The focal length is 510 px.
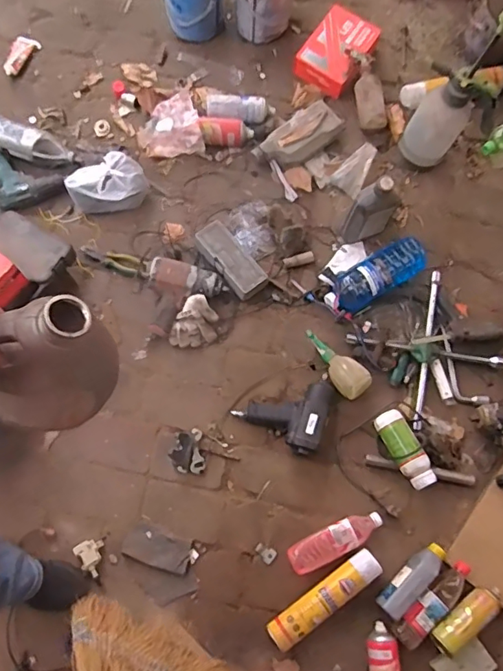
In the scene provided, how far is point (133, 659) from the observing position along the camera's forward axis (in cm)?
74.6

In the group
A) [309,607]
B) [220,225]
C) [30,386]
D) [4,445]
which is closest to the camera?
[30,386]

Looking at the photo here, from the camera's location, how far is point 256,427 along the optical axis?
1200mm

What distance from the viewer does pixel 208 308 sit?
4.140ft

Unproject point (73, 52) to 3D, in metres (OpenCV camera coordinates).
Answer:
(-0.501, -0.787, 1.502)

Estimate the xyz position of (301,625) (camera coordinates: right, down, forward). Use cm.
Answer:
(10.4, 60.6, 101.3)

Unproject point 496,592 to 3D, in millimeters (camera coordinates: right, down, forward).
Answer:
(523, 551, 1058)

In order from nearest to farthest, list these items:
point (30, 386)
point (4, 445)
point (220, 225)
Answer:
point (30, 386)
point (4, 445)
point (220, 225)

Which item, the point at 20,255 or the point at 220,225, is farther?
the point at 220,225

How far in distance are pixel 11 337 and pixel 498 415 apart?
1031 mm

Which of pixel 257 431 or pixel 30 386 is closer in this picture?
pixel 30 386

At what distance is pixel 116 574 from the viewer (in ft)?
3.603

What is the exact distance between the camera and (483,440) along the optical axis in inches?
46.42

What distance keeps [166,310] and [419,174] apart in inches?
30.21

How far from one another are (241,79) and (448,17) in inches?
23.83

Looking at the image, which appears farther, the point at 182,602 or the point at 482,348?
the point at 482,348

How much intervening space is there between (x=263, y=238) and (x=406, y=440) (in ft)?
2.027

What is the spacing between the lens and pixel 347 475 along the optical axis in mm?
1166

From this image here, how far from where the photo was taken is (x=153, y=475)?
3.792 feet

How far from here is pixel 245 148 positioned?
1.422 metres

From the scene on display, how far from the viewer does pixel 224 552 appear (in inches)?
43.82

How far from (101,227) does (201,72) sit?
53.4 cm

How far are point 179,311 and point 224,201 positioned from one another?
0.334 meters
